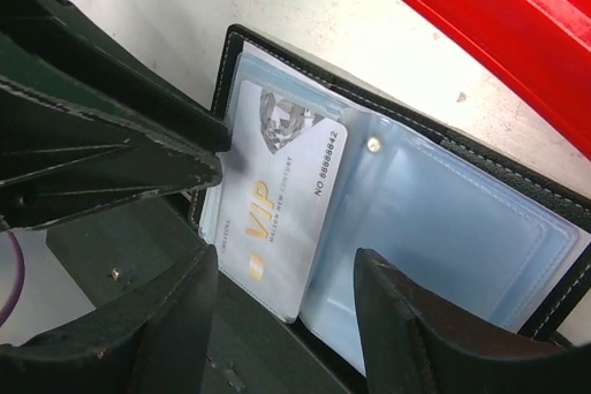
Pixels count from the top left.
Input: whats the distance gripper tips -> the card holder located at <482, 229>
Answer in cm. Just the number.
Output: 6.3
